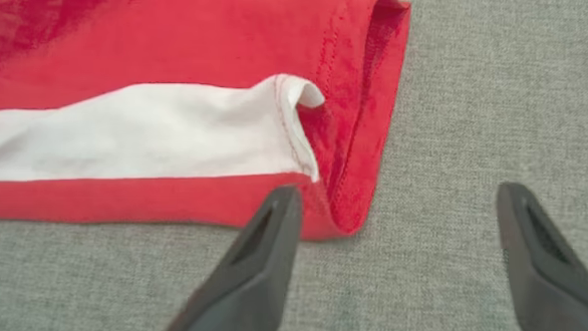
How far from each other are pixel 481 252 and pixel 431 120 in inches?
2.09

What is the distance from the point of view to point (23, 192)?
19.9cm

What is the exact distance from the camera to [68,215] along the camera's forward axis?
19.5 centimetres

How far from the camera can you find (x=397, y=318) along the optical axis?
0.534 ft

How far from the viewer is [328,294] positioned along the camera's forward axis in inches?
6.68

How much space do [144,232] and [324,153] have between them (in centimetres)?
7.1

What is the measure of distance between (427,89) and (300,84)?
2.26 inches

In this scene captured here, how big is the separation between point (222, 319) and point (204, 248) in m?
0.110

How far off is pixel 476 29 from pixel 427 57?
26mm

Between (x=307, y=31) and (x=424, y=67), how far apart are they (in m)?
0.049

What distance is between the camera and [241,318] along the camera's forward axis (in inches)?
3.09

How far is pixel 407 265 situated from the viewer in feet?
0.551

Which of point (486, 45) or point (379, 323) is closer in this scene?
point (379, 323)

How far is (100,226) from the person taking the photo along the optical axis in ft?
0.639

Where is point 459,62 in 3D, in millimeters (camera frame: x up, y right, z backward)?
(42, 67, -194)

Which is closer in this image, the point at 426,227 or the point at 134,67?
the point at 426,227

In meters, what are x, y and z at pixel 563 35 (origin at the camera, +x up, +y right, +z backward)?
(0.055, 0.112, -0.191)

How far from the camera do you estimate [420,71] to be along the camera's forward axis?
0.639ft

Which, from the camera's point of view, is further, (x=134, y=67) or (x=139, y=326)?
(x=134, y=67)

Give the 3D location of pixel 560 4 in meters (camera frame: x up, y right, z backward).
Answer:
(0.070, 0.115, -0.198)

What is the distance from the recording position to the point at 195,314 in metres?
0.077
